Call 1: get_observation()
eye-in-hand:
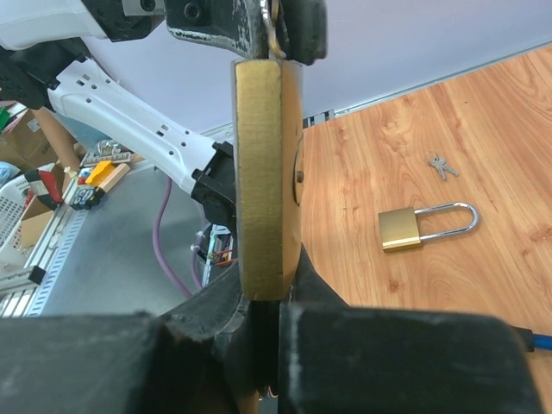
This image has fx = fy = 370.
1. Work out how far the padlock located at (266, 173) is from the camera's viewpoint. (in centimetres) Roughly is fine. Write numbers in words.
Nine centimetres.
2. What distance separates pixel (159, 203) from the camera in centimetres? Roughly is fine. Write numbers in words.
Seventy-two centimetres.
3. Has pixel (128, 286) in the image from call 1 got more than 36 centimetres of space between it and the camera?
Yes.
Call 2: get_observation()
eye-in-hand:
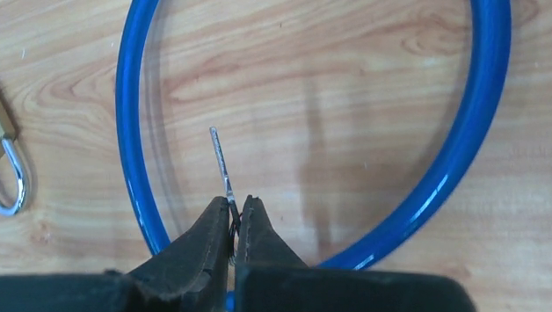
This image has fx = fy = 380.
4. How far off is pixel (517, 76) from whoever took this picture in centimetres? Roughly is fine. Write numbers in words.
Fifteen centimetres.
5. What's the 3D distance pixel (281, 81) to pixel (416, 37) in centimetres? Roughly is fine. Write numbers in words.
Six centimetres.
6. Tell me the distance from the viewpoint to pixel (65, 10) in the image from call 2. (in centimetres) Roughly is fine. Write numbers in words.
Twenty-four centimetres.
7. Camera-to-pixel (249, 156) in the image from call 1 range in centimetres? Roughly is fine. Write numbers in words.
Nine centimetres.
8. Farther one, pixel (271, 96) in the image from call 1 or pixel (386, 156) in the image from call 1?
Pixel (386, 156) in the image from call 1.
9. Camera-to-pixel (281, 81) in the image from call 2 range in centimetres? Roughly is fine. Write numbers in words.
Nineteen centimetres.
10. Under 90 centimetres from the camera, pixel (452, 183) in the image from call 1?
Yes.
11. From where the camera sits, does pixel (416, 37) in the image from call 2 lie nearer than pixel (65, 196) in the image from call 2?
Yes.
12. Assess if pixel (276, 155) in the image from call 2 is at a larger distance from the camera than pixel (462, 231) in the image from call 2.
Yes.
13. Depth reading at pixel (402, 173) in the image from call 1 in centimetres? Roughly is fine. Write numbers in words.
Fifty-two centimetres.
